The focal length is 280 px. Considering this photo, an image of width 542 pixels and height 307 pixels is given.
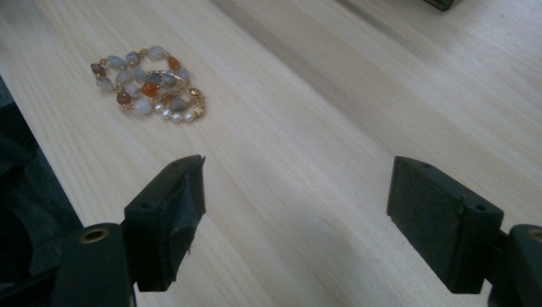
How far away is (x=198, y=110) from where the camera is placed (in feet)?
0.542

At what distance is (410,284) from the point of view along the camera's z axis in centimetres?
12.7

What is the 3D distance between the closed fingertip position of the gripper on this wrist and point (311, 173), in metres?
0.040

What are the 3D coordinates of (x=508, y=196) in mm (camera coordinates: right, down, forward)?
(123, 22, 142)

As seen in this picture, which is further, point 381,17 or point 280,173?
point 381,17

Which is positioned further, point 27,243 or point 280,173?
point 27,243

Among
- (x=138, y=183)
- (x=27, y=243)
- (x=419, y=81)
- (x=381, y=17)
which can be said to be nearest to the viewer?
(x=138, y=183)

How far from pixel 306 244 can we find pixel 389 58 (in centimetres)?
13.0

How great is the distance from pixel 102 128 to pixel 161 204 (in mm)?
126

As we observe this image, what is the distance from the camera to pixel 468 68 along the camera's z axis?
0.575 ft

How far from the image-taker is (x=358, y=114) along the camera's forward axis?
164 millimetres

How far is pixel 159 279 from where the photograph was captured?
0.221ft

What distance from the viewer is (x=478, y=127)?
0.519 feet

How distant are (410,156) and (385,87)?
0.047 metres

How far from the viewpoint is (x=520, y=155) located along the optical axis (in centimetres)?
15.1

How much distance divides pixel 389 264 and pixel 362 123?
3.00 inches

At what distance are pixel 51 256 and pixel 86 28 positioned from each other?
18.5 cm

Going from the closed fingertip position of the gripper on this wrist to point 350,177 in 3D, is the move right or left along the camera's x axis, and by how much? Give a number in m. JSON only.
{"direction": "right", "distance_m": 0.034}

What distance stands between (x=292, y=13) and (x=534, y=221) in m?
0.188

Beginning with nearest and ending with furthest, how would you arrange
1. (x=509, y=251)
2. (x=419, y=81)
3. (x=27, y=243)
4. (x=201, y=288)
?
(x=509, y=251) < (x=201, y=288) < (x=419, y=81) < (x=27, y=243)

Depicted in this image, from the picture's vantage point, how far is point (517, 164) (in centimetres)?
14.9

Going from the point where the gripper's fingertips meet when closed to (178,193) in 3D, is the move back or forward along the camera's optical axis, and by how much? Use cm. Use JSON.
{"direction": "back", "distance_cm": 3.7}

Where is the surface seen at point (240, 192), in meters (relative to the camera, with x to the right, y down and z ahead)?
(-0.016, 0.021, 0.147)

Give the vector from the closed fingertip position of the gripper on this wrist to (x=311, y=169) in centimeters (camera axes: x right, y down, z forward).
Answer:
(1.3, 0.2, 3.9)

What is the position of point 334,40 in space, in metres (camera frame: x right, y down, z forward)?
(0.043, -0.077, 0.188)

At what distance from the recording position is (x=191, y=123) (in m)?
0.164

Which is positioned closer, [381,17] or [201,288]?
[201,288]
